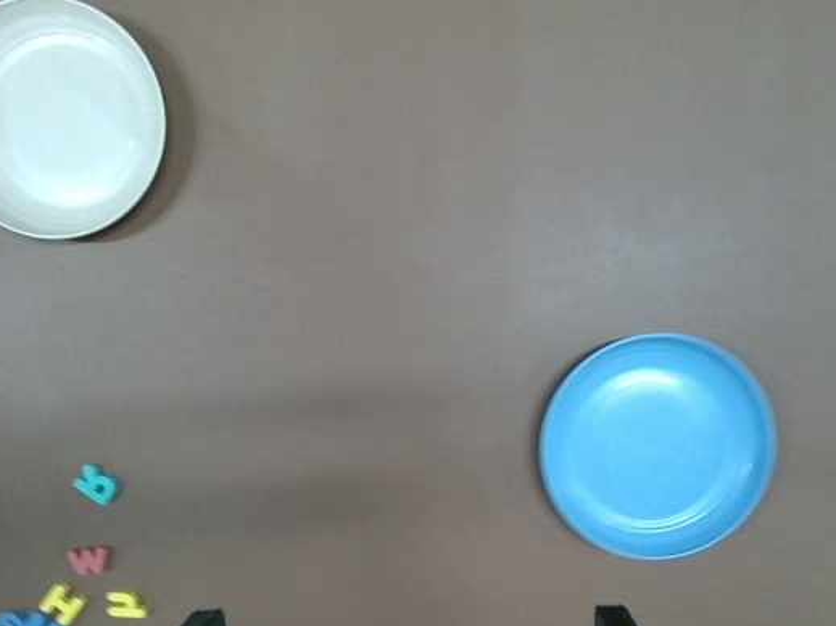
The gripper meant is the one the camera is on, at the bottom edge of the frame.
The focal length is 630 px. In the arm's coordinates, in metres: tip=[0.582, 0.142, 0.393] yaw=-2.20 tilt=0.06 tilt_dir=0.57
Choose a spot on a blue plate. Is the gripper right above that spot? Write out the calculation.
Blue plate: pixel (661, 430)
Going straight down, the gripper lands at: (463, 413)
Offset right in the image ≈ 0.174 m
Offset up in the image ≈ -0.015 m
Image right, in the arm's axes = (cos(yaw), sin(yaw)) = (cos(-2.20), sin(-2.20)) = (-0.589, -0.808)
Image up, in the arm's axes = (-sin(yaw), cos(yaw)) = (0.808, -0.589)
Move = offset right × image right + offset up × image up = 0.174 × (-0.589, -0.808) + (-0.015) × (0.808, -0.589) = (-0.115, -0.132) m
New position = tip + move = (0.582, 0.142) + (-0.115, -0.132) = (0.467, 0.010) m
Length of the move = √((-0.115)² + (-0.132)²) = 0.175 m
Lined up (within 0.02 m)? 0.175 ≥ 0.02, so no
